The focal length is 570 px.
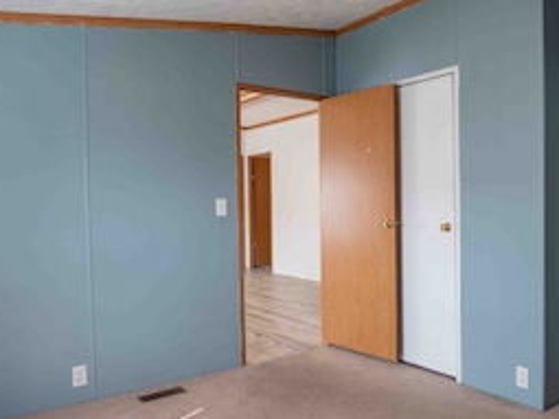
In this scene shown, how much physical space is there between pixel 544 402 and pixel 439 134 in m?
1.74

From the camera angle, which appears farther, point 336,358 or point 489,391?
point 336,358

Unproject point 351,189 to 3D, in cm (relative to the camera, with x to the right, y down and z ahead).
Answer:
(57, -14, 424)

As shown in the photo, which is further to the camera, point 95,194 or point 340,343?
point 340,343

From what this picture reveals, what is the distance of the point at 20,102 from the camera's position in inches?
138

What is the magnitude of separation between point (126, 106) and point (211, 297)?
54.7 inches

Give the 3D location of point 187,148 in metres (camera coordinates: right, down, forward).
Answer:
(-0.60, -0.41, 3.95)

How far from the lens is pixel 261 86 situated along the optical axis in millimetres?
4174

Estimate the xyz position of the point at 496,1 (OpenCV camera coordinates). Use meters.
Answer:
(1.25, -1.18, 3.13)

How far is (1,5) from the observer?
3.39 meters

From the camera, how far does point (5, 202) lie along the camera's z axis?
3449 millimetres

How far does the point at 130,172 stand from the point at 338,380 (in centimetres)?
192

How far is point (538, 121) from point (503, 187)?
1.37 feet

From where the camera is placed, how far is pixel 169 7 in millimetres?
3628

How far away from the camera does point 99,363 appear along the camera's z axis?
3647mm

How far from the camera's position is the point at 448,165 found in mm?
3564

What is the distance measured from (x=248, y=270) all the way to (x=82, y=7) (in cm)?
619

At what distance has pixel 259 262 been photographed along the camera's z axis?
9781mm

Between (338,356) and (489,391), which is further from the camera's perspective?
(338,356)

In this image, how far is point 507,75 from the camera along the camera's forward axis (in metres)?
3.10

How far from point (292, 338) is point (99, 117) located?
2.41m
